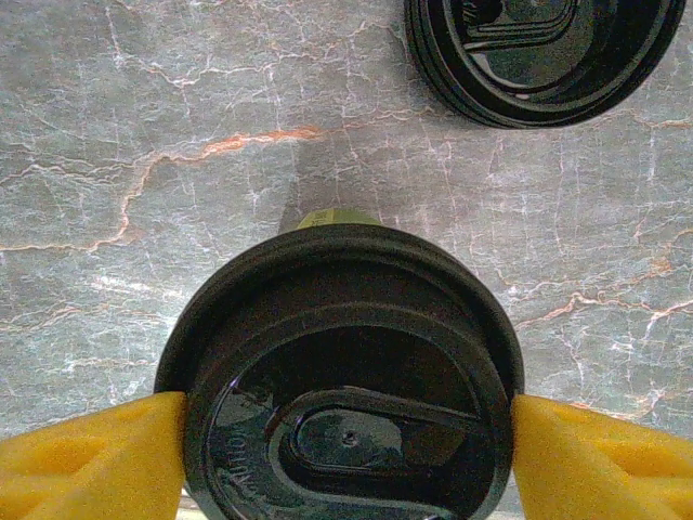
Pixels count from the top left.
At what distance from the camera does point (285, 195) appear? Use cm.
19.6 centimeters

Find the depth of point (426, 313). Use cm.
8.0 centimeters

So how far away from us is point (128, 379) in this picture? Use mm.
219 millimeters

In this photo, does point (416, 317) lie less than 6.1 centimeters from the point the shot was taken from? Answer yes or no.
no

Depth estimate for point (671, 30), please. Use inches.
5.6 inches

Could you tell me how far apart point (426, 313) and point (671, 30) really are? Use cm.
14.4 centimeters

